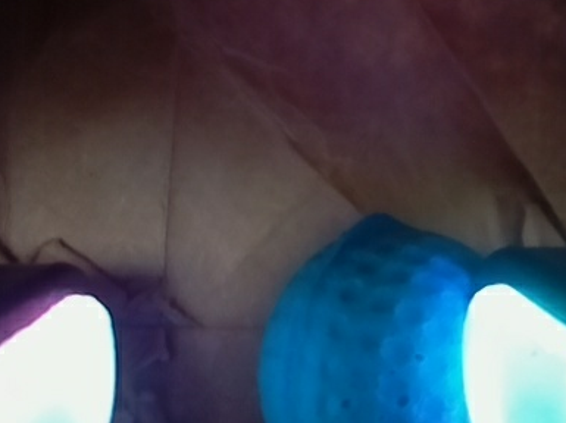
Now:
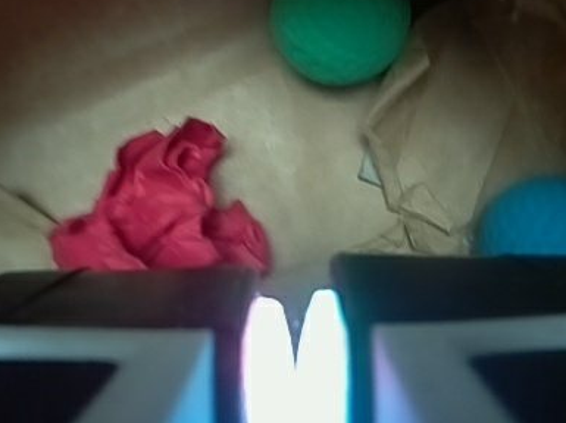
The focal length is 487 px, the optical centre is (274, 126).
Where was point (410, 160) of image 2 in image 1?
[29, 208]
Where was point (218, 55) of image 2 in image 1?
out of view
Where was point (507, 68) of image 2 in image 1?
out of view
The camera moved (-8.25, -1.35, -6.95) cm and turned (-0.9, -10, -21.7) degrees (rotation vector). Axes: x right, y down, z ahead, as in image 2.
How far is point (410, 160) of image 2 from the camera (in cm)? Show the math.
Same point in image 1: (29, 208)
Lens distortion: too large to triangulate
Depth by eye ≈ 17.2 cm
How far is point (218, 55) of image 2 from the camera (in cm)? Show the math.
Same point in image 1: out of view, so can't triangulate
Depth by eye ≈ 17.5 cm
